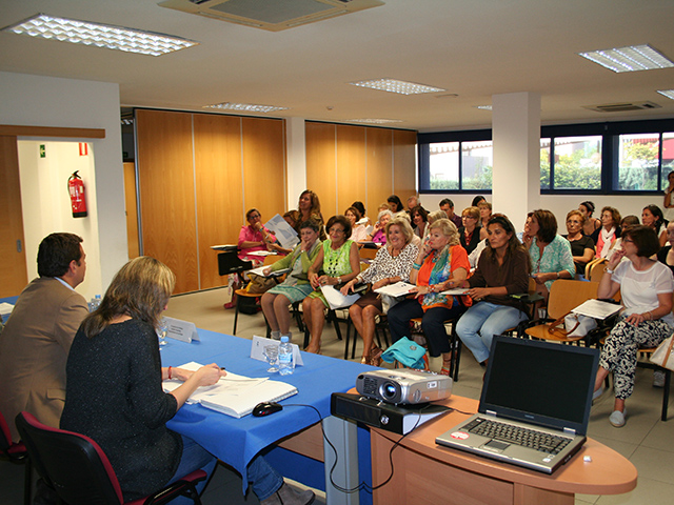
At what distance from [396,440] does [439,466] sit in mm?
373

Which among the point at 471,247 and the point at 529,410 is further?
the point at 471,247

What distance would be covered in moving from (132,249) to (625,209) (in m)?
9.83

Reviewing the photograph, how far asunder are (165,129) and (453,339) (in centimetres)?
581

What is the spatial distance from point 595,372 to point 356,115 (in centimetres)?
871

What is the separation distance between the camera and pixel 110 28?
404 cm

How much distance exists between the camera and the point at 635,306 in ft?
13.5

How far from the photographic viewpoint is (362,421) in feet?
7.29

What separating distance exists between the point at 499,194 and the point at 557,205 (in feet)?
18.0

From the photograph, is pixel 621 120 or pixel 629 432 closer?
pixel 629 432

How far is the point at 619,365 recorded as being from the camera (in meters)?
3.89

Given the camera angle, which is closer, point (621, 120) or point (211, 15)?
point (211, 15)

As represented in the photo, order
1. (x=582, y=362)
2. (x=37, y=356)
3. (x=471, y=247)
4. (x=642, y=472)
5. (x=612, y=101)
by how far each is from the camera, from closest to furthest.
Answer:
(x=582, y=362), (x=37, y=356), (x=642, y=472), (x=471, y=247), (x=612, y=101)

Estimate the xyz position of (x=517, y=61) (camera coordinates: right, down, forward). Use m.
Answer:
(1.73, -1.83, 5.41)

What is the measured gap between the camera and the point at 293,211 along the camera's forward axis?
811 centimetres

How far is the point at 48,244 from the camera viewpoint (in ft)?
9.38

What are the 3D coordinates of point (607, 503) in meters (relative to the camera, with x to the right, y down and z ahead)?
(1.38, 1.28, 2.89)

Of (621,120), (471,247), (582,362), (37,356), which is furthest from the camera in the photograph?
(621,120)

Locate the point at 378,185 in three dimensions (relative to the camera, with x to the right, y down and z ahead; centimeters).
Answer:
(94, -152, 1283)

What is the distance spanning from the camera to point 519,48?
4852mm

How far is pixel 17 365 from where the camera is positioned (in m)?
2.69

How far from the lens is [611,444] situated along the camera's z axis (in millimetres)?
3527

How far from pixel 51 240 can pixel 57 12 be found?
165 cm
